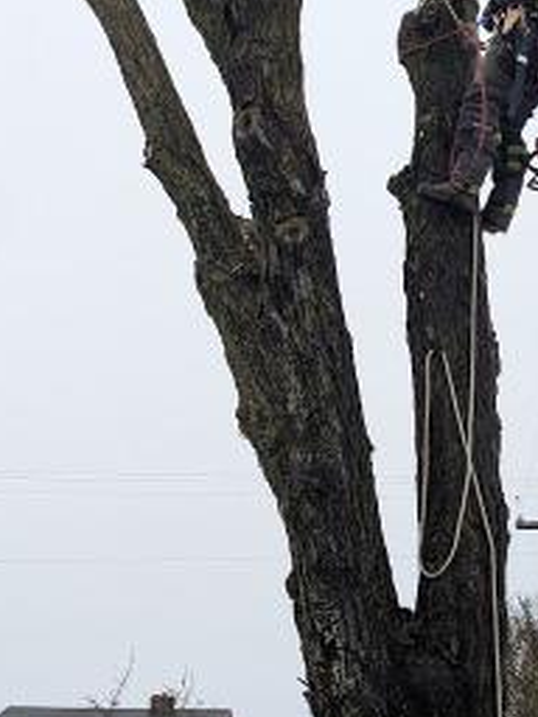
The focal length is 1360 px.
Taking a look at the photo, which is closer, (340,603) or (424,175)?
(340,603)

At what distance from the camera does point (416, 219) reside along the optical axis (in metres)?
4.64

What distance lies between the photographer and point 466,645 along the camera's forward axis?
399cm

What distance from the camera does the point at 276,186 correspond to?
14.1ft

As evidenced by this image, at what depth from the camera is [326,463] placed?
4.10 m

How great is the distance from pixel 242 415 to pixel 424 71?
1.48m

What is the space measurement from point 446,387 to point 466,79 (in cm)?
119

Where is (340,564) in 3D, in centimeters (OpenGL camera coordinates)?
(21, -61, -399)

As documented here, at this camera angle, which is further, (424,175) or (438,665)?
(424,175)

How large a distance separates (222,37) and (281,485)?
149 cm

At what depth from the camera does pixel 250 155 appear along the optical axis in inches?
171

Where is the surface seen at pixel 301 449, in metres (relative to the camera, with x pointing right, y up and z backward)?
(0.10, -0.28, -4.12)

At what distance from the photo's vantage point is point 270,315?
13.9ft

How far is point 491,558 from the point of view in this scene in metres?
4.18

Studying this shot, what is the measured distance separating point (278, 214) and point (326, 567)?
1.11 meters

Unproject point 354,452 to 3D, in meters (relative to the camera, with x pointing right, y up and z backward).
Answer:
(0.26, -0.29, -4.17)

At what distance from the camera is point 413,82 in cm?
491

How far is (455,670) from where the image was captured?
13.0 ft

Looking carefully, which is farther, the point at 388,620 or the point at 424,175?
the point at 424,175

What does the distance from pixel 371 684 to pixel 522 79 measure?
242 cm

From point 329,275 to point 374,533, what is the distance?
833 millimetres
